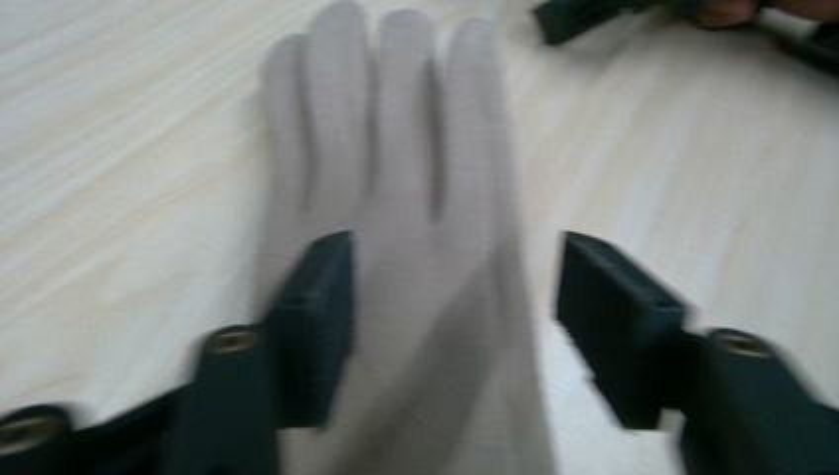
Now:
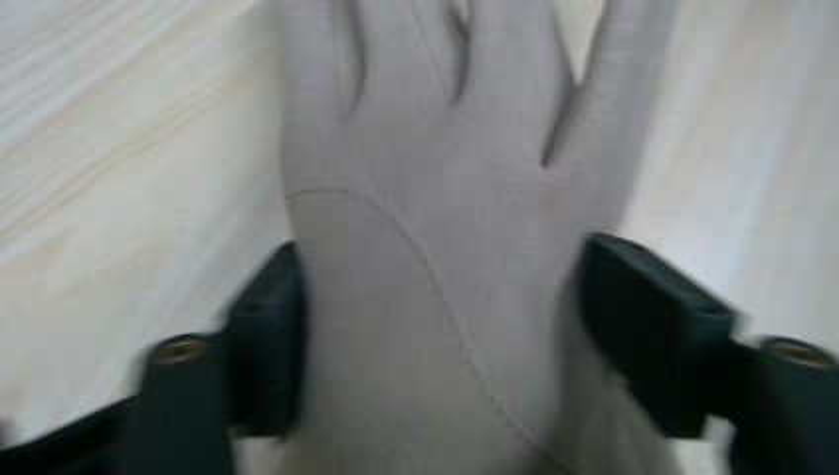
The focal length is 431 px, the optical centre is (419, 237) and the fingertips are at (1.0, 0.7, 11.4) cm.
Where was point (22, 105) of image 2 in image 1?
[85, 161]
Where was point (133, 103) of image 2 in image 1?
[170, 163]
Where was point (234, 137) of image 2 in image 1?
[246, 193]
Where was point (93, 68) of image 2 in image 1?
[140, 134]
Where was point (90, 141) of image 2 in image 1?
[137, 190]
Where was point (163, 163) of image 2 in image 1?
[192, 209]
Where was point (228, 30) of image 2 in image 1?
[239, 111]
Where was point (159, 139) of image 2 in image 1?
[190, 191]
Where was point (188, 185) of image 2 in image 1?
[211, 227]
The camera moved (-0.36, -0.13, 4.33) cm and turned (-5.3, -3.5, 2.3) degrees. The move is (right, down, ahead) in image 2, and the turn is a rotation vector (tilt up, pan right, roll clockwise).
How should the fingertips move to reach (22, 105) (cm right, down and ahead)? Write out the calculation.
Same point in image 1: (85, 161)
Lens distortion: small
Corrected for the turn = (85, 161) rotated by (5.3, 3.5, -2.3) degrees = (116, 136)
Parallax in x = 116 - 22 = 94 px
Pixels from centre = 116 - 419 = -303 px
Depth = (focal length × move right - pixels from centre × move ahead) / parallax = (431 × (-0.36) - (-303) × 4.33) / 94 = (-155.16 - (-1311.99)) / 94 = 1156.83 / 94 = 12.3 cm
Right of the camera = (x - centre x) × depth / focal length = (22 - 419) × 12.3 / 431 = -11.3 cm
Down from the camera = (y - centre y) × depth / focal length = (105 - 237) × 12.3 / 431 = -3.8 cm
From the fingertips = (right, down, depth) - fingertips = (-11.3, -3.8, 12.3) - (1.0, 0.7, 11.4) = (-12.3, -4.5, 0.9) cm
Would the fingertips close on that exact spot? no
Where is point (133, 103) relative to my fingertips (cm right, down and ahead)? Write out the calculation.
Same point in image 1: (170, 163)
Lens distortion: small
Corrected for the turn = (170, 163) rotated by (5.3, 3.5, -2.3) degrees = (196, 134)
Parallax in x = 196 - 133 = 63 px
Pixels from centre = 196 - 419 = -223 px
Depth = (focal length × move right - pixels from centre × move ahead) / parallax = (431 × (-0.36) - (-223) × 4.33) / 63 = (-155.16 - (-965.59)) / 63 = 810.43 / 63 = 12.9 cm
Right of the camera ≈ -8.7 cm
Down from the camera ≈ -4.1 cm
From the fingertips = (right, down, depth) - fingertips = (-8.7, -4.1, 12.9) - (1.0, 0.7, 11.4) = (-9.7, -4.8, 1.5) cm
Would the fingertips close on that exact spot? no
